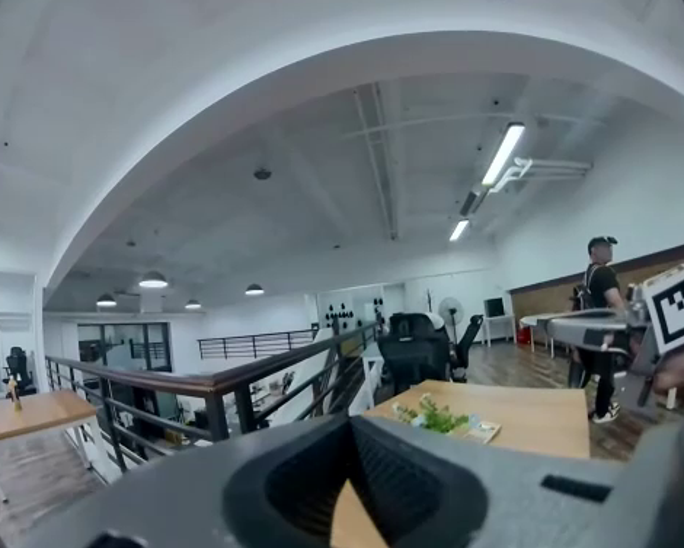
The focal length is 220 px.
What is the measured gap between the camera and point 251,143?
101.00 inches

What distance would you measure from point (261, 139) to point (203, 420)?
839.1 cm

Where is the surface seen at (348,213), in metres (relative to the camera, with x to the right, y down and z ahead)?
(0.138, -1.327, 4.786)

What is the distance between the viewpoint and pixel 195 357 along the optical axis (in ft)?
17.456

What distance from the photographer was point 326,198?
4.101m

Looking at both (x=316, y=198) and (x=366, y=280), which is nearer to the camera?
(x=316, y=198)

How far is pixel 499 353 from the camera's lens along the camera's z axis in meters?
3.822

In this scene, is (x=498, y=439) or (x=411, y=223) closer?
(x=498, y=439)

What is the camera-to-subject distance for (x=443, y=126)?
2489 mm

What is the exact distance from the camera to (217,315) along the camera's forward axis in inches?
215.66

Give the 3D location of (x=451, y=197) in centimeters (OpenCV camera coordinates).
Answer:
(228.9, -166.7, 429.9)

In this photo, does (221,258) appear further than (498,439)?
Yes

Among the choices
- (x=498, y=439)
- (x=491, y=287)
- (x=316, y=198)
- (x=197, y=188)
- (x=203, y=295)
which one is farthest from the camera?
(x=203, y=295)

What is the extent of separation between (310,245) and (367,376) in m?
4.053

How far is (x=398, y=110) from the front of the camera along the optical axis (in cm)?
222.8

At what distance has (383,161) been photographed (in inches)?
126.05

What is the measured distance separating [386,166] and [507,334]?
16.393 ft

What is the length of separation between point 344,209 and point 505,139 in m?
3.160

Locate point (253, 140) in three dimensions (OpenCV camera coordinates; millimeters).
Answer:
(-1105, -1709, 2534)

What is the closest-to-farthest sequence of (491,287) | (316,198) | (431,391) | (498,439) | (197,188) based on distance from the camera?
(498,439) < (431,391) < (197,188) < (316,198) < (491,287)

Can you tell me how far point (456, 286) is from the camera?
4.936 m

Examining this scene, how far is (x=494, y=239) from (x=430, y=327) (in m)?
5.230

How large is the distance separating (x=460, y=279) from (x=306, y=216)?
152.79 inches
